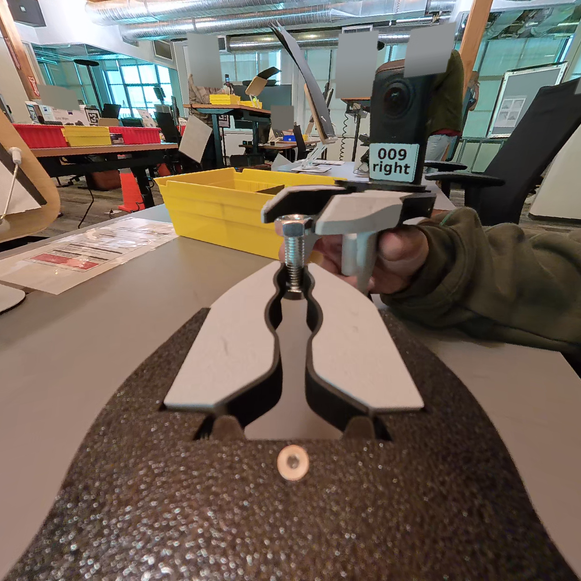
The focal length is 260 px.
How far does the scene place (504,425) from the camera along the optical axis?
183mm

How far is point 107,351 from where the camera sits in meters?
0.240

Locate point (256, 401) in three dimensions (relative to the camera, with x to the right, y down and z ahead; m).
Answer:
(-0.009, 0.030, 0.070)

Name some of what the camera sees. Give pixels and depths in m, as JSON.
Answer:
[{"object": "upright bolt", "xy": [293, 249], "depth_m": 0.123}, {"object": "grey table", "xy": [105, 328], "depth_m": 0.267}, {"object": "yellow bin", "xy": [217, 209], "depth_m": 0.409}]

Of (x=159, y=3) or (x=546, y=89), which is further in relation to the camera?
(x=159, y=3)

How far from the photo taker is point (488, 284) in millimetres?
241

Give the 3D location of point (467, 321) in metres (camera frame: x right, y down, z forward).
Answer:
(0.181, 0.031, 0.260)

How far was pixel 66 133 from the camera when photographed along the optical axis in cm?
143.2

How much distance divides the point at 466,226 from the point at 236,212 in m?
0.301

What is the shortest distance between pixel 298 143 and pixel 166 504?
492.6cm

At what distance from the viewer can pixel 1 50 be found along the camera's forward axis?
15.789ft

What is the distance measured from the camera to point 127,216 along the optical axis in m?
0.602

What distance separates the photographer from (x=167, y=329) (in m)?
0.267

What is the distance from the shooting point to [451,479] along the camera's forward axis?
1.85 inches

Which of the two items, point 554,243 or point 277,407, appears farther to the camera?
point 554,243

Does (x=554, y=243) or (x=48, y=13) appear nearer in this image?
(x=554, y=243)

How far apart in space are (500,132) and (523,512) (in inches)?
83.13

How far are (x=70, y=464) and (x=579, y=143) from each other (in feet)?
14.461
